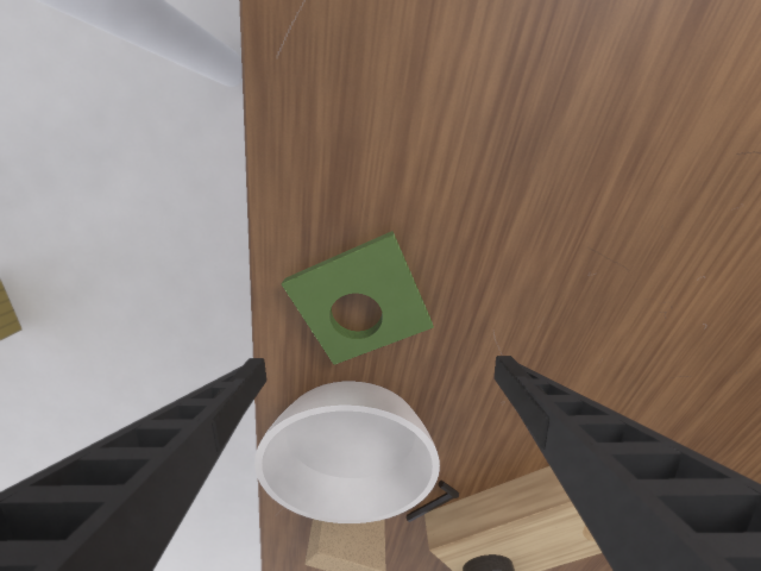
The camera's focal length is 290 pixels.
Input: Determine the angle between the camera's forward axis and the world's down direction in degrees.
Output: 25°.
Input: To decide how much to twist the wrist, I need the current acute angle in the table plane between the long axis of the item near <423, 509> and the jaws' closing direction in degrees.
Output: 43°.
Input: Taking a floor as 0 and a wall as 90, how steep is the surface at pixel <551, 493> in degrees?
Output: 90°.
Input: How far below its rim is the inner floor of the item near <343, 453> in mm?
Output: 25 mm.
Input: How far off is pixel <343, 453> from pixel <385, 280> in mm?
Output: 149 mm.
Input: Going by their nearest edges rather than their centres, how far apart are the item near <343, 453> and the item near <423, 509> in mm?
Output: 38 mm.
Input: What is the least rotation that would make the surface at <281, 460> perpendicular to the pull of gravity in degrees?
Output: 69°.
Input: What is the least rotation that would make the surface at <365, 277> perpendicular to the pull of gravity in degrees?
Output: 0°.
